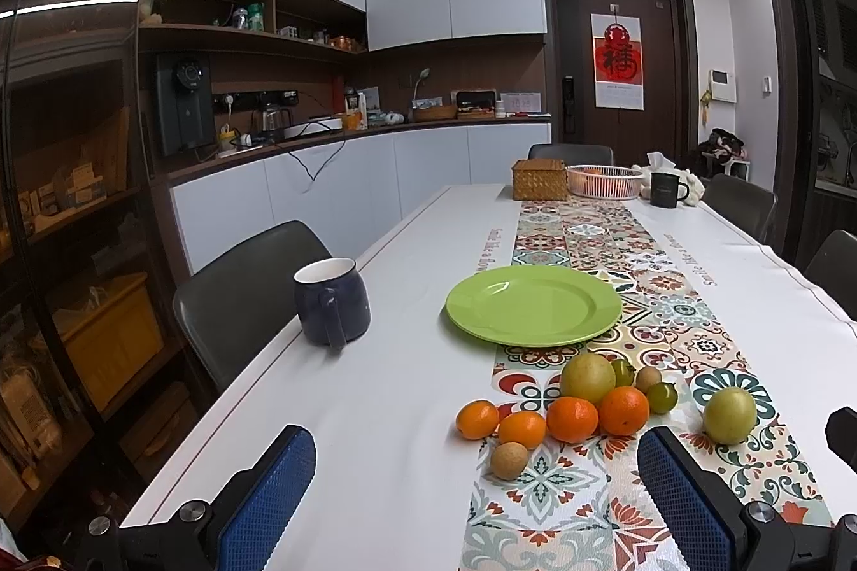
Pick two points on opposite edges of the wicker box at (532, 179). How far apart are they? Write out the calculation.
Actual span: about 15.5 cm
Edges: (512, 179), (566, 179)
Apparent span = 566 - 512 = 54 px
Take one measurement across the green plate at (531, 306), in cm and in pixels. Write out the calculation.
Actual span: about 21.8 cm
Edges: (446, 306), (621, 306)
Apparent span = 621 - 446 = 175 px
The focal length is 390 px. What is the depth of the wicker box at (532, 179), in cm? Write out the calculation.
Distance from the camera = focal length * actual span / apparent span = 390 * 15.5 / 54 = 111.9 cm
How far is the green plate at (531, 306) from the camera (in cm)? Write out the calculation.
Distance from the camera = focal length * actual span / apparent span = 390 * 21.8 / 175 = 48.6 cm
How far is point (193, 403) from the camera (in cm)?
99.3
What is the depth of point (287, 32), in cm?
138.2
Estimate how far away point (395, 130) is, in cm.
200.6
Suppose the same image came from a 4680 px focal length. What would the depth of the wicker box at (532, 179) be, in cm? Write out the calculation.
Distance from the camera = focal length * actual span / apparent span = 4680 * 15.5 / 54 = 1343.3 cm
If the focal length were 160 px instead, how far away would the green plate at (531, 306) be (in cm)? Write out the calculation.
Distance from the camera = focal length * actual span / apparent span = 160 * 21.8 / 175 = 19.9 cm
